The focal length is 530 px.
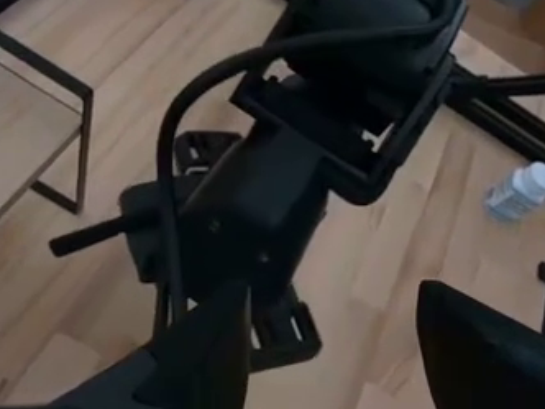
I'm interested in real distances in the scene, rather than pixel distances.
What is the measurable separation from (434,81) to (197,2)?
0.531m

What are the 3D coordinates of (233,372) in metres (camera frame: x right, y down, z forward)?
(-0.006, 0.028, 0.088)

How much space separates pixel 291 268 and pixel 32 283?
0.320 metres

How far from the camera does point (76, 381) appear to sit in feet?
1.450

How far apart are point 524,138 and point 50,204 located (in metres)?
0.657

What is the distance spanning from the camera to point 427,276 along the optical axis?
61.5 cm

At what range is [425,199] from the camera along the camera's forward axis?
67.2cm

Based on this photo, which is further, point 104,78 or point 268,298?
point 104,78

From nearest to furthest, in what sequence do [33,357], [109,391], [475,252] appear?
[109,391], [33,357], [475,252]

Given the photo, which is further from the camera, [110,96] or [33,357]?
[110,96]

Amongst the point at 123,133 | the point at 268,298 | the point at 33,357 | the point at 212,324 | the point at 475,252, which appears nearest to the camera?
the point at 212,324

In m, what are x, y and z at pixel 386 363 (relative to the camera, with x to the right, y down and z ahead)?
(0.119, 0.166, 0.544)

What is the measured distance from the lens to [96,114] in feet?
1.859

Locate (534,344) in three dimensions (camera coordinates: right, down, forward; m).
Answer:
(0.038, 0.020, 0.074)

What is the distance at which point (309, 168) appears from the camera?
9.38 inches

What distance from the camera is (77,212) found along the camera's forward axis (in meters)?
0.508

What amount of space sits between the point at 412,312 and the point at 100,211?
34.8cm

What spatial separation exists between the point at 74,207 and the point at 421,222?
39.8 cm

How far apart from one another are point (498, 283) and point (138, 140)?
18.16 inches

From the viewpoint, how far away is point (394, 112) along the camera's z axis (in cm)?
24.4

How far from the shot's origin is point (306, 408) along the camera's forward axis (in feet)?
1.624

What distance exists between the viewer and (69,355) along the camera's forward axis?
0.449m
